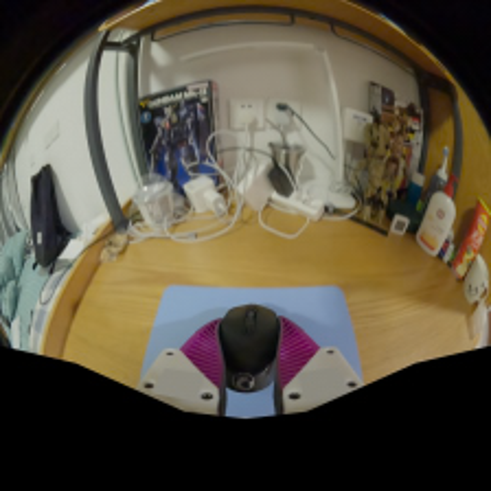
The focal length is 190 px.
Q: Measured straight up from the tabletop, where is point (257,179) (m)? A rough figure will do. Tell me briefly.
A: Its height is 0.08 meters.
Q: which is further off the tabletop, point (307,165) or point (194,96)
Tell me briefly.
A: It's point (194,96).
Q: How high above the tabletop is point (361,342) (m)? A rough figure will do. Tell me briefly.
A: It's 0.00 meters up.
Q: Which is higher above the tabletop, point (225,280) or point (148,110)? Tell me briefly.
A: It's point (148,110).
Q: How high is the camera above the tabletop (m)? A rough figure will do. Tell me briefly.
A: The camera is at 0.23 meters.
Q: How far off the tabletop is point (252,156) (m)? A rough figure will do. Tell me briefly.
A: It's 0.09 meters up.
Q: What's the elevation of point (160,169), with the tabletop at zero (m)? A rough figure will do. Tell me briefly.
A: Its height is 0.10 meters.
